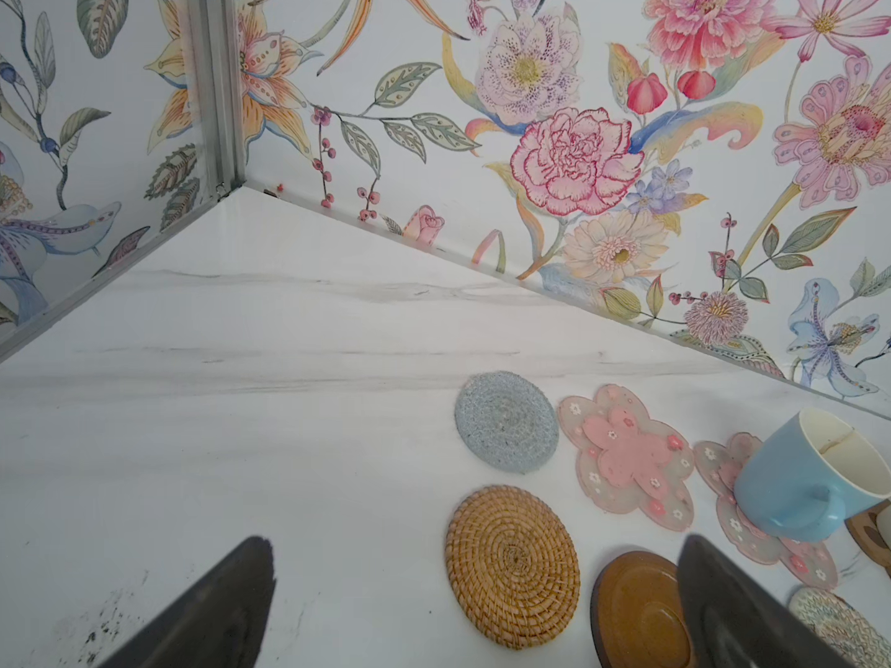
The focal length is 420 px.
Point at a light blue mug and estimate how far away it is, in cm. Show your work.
Location: (814, 476)
Edges: (756, 525), (864, 438)
Apparent span = √((864 - 756)² + (525 - 438)²) = 139 px
Actual span ≈ 12.3 cm
Distance = focal length × actual span / apparent span = 420 × 12.3 / 139 = 37.2 cm
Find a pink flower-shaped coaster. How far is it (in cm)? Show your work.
Location: (636, 454)
Edges: (608, 385), (654, 521)
Apparent span = √((654 - 608)² + (521 - 385)²) = 144 px
Actual span ≈ 14.2 cm
Distance = focal length × actual span / apparent span = 420 × 14.2 / 144 = 41.4 cm
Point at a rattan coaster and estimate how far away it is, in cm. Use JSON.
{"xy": [508, 545], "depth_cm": 32.4}
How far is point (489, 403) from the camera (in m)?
0.416
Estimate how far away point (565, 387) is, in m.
0.472
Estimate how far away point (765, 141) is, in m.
0.489
